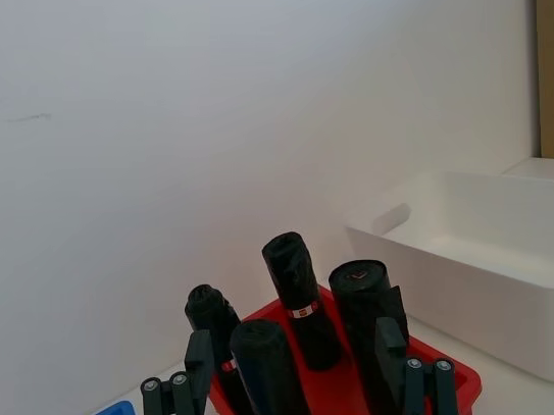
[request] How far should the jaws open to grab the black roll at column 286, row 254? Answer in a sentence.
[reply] To fit around the black roll at column 286, row 254, the fingers should spread 3.8cm.
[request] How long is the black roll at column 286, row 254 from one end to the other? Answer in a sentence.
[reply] A ruler laid along the black roll at column 286, row 254 would read about 15.8cm.
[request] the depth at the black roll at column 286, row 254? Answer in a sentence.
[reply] The photo places the black roll at column 286, row 254 at a depth of 39.1cm.
